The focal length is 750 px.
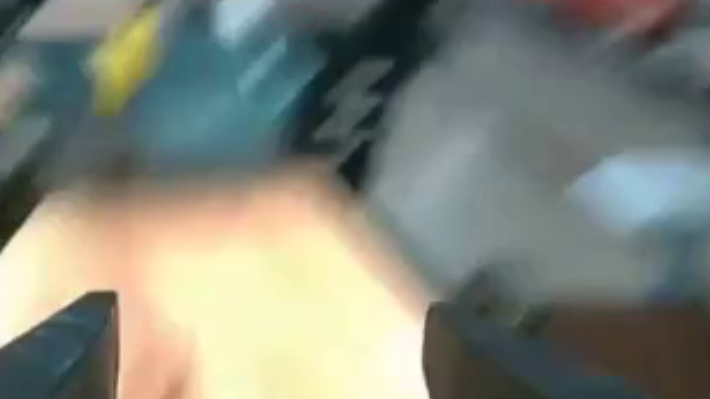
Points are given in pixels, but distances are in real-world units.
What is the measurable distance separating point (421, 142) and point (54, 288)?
84.88 inches

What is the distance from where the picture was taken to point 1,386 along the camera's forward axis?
70 mm

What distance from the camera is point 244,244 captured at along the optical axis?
509 millimetres

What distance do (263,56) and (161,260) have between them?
200 millimetres

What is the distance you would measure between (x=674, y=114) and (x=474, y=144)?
1.10 metres

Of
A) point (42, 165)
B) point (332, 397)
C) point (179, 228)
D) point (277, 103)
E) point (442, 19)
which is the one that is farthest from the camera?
point (442, 19)

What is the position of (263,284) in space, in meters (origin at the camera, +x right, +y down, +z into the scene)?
(-0.059, 0.054, 0.477)

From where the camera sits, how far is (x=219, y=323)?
0.43 metres

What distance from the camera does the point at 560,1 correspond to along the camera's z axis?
12.323ft

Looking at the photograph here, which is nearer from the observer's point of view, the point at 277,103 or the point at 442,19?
the point at 277,103

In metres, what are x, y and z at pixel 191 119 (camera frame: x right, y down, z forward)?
(-0.139, -0.068, 0.626)

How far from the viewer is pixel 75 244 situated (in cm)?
46.4

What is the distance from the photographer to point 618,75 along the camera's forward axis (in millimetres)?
3459

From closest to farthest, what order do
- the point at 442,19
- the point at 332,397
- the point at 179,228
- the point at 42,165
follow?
the point at 42,165 → the point at 332,397 → the point at 179,228 → the point at 442,19

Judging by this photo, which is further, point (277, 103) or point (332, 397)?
point (277, 103)

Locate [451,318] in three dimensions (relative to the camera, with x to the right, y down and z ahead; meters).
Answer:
(0.012, 0.016, 0.102)

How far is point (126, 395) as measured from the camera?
0.37 metres

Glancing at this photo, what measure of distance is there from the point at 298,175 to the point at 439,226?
1510mm

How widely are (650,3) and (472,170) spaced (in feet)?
4.80

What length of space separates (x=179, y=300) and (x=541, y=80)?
3.08 meters

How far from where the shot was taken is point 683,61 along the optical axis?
326.0 centimetres

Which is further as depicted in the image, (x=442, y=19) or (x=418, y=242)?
(x=418, y=242)

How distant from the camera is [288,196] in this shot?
57.8cm
